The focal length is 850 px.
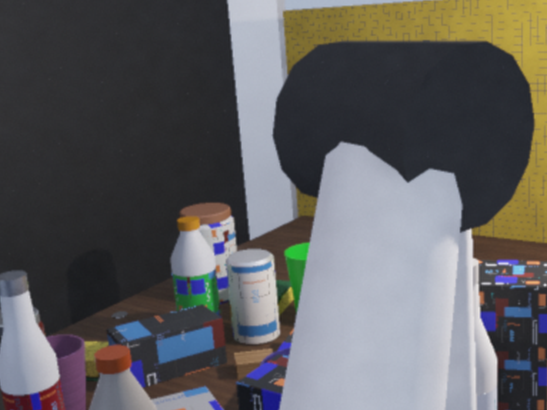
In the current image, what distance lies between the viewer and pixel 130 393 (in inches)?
27.82

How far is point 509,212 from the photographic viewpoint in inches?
60.21

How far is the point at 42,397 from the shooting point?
2.743ft

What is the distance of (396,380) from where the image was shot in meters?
0.405

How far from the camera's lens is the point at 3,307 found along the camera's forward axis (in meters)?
0.824

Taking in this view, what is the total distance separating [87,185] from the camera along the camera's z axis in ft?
4.990

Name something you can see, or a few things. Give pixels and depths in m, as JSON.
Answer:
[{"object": "box", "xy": [172, 345], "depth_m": 1.086}, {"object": "bottle", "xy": [32, 393], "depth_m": 0.830}]

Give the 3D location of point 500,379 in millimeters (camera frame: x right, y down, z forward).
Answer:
(215, 166, 825)

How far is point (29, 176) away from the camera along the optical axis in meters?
1.414

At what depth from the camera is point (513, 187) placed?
51.8cm
